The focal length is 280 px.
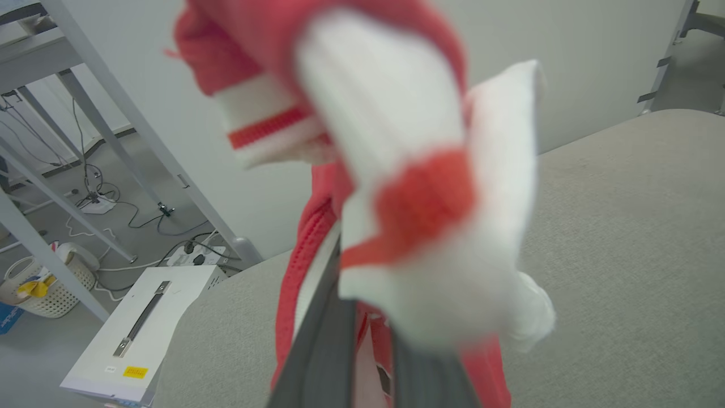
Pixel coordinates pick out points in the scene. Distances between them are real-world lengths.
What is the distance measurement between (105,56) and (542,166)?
2.337 feet

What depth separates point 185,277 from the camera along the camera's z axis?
0.691 metres

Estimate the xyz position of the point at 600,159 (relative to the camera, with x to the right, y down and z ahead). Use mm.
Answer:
(390, -59, 438)

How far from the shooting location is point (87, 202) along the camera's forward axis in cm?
142.0

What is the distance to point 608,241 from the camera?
1.070ft

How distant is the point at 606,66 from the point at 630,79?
4.03 inches

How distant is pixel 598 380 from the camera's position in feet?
0.764

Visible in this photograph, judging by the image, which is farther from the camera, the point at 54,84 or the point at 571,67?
the point at 54,84

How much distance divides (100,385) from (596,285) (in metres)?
0.858

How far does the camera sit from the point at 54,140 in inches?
64.21

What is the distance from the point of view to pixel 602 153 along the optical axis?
1.476 ft

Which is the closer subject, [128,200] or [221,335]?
[221,335]

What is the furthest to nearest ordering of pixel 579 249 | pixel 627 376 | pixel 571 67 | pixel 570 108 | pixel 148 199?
1. pixel 148 199
2. pixel 570 108
3. pixel 571 67
4. pixel 579 249
5. pixel 627 376

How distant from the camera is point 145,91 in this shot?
0.440 meters

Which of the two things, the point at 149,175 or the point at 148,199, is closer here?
the point at 148,199

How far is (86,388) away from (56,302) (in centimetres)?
54.3

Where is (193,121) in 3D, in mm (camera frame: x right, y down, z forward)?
(-296, -132, 485)

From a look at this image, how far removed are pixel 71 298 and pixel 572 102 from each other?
159.4 centimetres

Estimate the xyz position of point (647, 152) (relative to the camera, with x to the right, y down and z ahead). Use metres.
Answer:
(0.467, -0.070, 0.430)

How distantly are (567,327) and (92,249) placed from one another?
1.589 m

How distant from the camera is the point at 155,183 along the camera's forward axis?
145.7 cm

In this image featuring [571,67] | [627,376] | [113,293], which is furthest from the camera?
[113,293]

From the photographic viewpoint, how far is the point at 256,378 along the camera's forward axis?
0.304 metres
